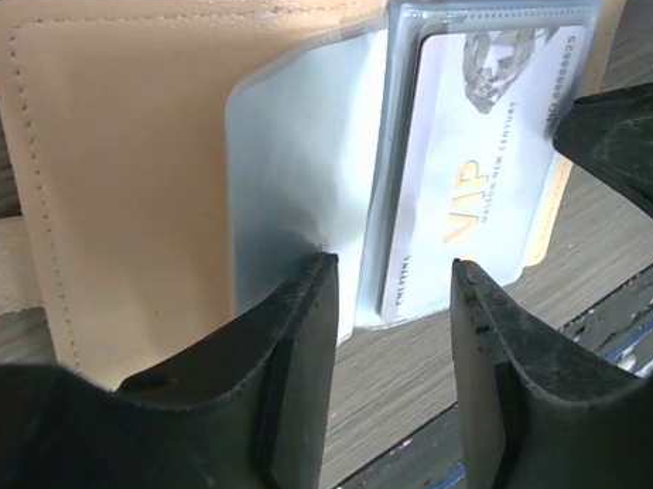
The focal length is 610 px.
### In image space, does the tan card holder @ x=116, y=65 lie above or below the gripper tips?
Above

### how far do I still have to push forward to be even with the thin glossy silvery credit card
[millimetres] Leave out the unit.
39

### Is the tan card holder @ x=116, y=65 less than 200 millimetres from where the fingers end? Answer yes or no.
Yes

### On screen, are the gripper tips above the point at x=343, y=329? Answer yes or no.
Yes

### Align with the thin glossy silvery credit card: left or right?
right

